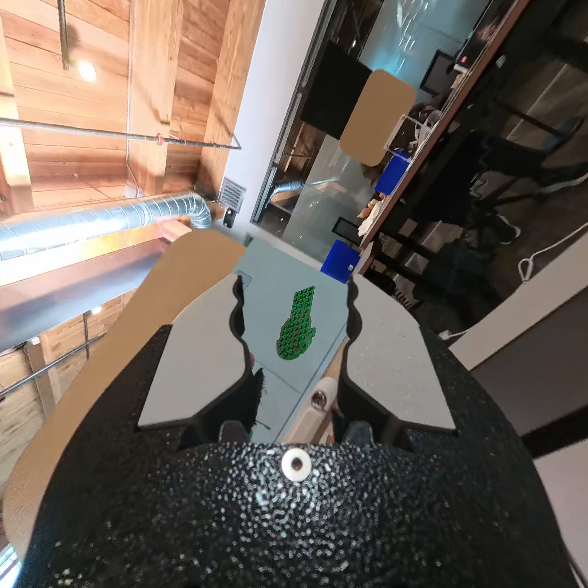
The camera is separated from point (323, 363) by 19.0 cm.
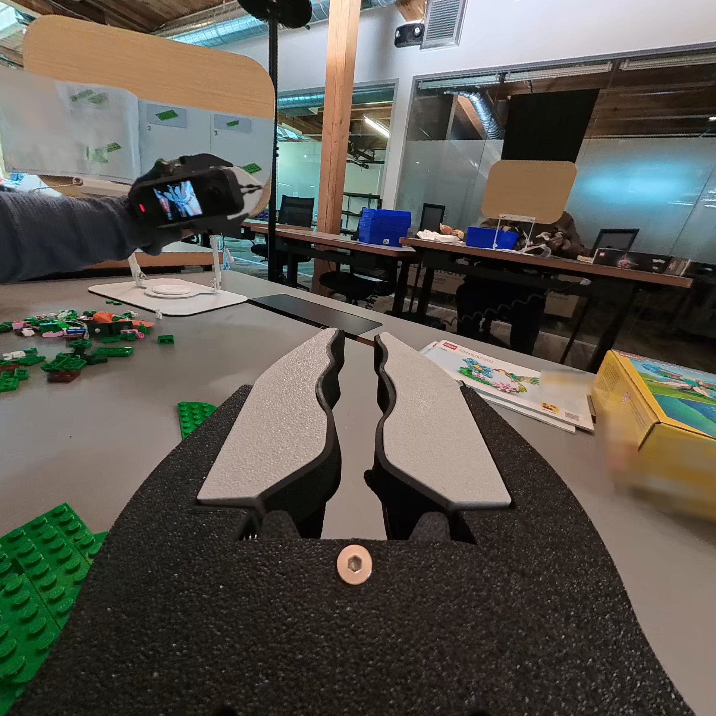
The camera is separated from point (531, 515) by 6.0 cm.
